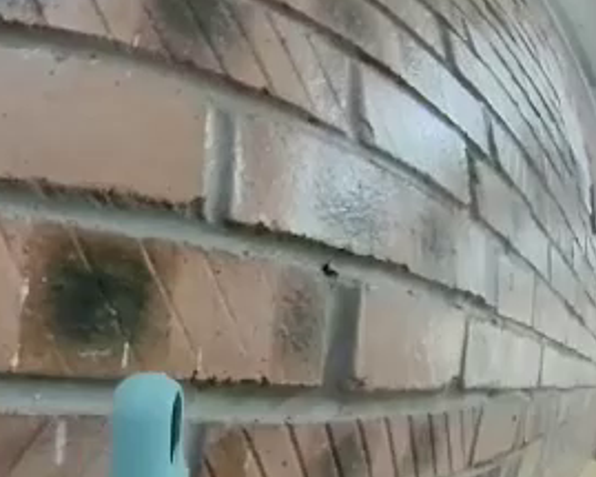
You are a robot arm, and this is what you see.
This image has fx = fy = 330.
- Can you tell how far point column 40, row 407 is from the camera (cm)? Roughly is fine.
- Approximately 7 cm.
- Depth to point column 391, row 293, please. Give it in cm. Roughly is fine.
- Roughly 18 cm.
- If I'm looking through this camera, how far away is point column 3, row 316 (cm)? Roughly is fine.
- About 7 cm.
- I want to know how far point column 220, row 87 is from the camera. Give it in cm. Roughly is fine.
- Looks like 13 cm.
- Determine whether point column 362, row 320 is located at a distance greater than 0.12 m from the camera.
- yes
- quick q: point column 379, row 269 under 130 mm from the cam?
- no
